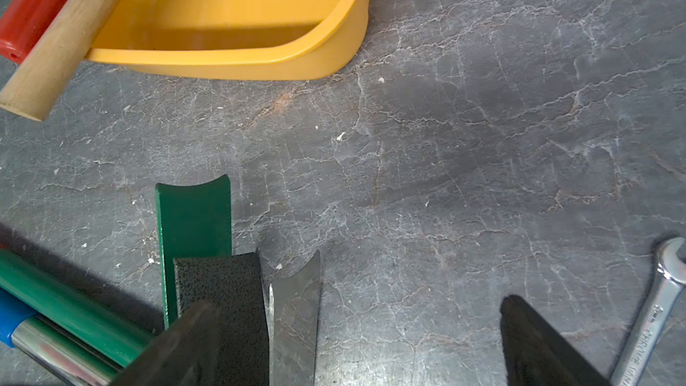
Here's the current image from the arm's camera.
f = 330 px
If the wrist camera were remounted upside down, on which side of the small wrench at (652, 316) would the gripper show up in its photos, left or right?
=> Right.
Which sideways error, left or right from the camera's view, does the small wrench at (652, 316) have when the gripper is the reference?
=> Right.
